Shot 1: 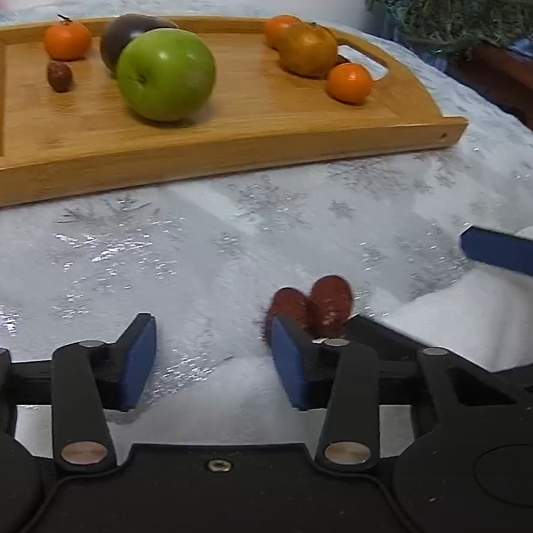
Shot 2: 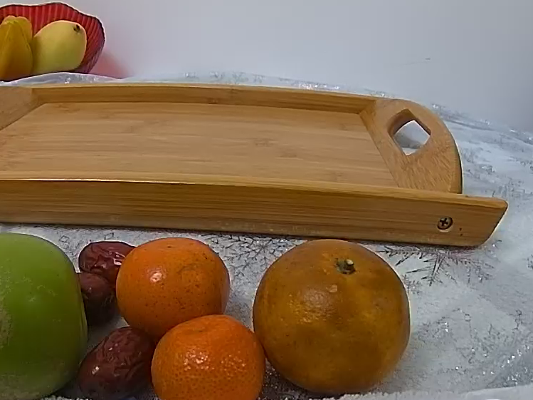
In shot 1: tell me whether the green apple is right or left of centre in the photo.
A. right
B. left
B.
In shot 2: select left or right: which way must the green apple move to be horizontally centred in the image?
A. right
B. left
A.
